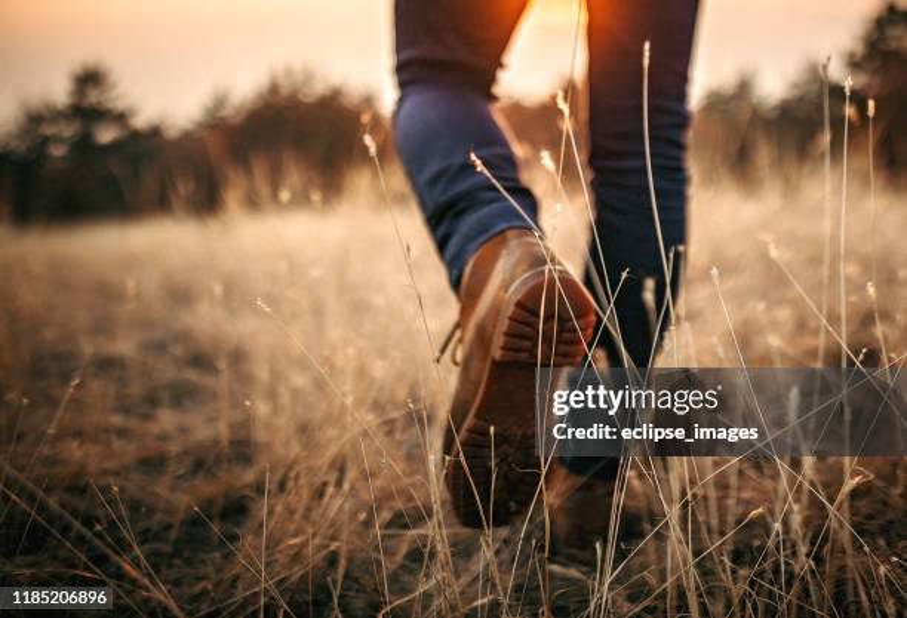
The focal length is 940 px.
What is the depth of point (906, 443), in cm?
106.4
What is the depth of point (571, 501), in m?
1.026
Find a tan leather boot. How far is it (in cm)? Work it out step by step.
Location: (504, 372)
Opposite edges: (477, 526), (534, 236)
Size in the image = √((534 - 477)² + (526 - 236)²) = 296 px
True size ≈ 29.0 cm
Depth = focal length · true size / size in the image = 940 · 29.0 / 296 = 92.1 cm
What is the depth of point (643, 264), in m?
1.007
